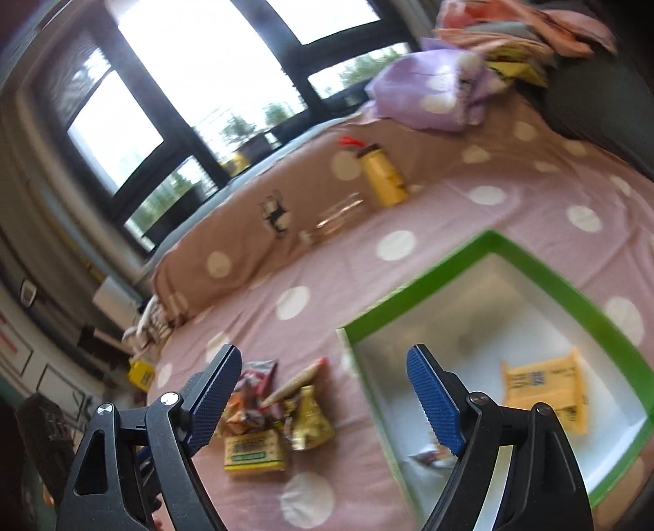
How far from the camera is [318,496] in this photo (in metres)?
0.19

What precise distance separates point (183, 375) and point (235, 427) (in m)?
0.25

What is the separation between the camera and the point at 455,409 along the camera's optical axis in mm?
66

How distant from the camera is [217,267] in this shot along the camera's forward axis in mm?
605

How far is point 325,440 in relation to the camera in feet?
0.76

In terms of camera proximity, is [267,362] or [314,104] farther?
[314,104]

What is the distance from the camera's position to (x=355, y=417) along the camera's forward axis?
0.24 m

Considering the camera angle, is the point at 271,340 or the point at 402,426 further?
the point at 271,340

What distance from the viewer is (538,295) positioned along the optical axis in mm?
189

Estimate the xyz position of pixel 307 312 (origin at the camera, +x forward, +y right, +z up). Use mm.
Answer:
(402, -28, -53)

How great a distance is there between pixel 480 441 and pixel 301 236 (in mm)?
542

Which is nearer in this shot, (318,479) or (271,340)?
(318,479)

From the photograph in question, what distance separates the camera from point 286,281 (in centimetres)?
49.1

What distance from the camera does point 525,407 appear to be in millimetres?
132

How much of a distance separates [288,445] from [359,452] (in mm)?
91

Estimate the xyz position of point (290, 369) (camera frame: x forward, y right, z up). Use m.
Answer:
(0.339, -0.050, -0.126)

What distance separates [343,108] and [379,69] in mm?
311

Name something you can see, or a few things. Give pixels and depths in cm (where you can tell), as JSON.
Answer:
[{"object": "green box", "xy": [413, 286], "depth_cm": 24.3}, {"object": "orange packet", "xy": [544, 392]}]
